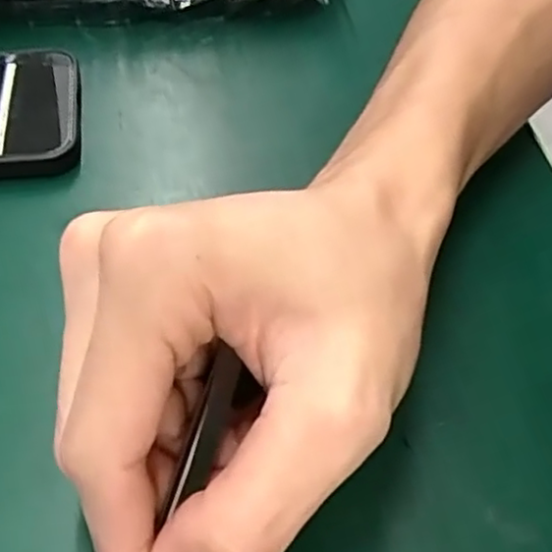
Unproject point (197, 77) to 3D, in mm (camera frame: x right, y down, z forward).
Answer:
(-39, -97, 339)

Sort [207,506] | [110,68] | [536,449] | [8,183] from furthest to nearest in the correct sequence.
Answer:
[110,68], [8,183], [536,449], [207,506]

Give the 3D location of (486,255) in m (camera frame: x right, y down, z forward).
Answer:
(0.081, -0.008, 0.274)

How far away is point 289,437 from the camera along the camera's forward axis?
15.2cm

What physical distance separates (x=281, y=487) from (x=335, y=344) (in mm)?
35

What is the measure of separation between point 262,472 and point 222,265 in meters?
0.047

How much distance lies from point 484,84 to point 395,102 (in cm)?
3.3

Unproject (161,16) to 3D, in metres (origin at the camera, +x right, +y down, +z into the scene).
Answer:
(-0.061, -0.136, 0.361)

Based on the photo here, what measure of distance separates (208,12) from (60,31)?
0.257 feet

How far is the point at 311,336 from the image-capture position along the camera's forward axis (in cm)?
16.2

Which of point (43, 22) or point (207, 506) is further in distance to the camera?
point (43, 22)

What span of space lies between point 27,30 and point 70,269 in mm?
239

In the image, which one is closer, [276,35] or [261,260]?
[261,260]

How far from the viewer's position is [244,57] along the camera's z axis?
1.162ft

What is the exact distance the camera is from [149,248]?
0.145 metres

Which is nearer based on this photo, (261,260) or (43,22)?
(261,260)

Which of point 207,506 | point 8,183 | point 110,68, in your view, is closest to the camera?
point 207,506

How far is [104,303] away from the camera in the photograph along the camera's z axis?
14.8 cm

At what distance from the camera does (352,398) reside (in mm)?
155

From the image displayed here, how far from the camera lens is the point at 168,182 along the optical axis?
0.285 metres

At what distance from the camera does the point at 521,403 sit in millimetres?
228

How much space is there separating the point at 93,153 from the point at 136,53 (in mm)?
86

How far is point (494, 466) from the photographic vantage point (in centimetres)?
21.4
